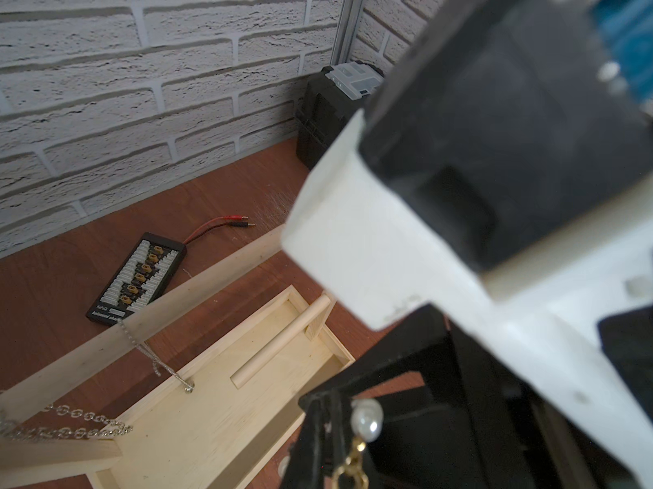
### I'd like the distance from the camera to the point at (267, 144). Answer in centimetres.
approximately 70.9 centimetres

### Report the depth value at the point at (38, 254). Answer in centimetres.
approximately 42.0 centimetres

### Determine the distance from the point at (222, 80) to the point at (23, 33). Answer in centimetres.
approximately 25.3 centimetres

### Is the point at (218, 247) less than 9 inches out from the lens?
no

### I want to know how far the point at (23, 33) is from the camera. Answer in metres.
approximately 0.317 metres

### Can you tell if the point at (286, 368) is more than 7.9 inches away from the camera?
yes

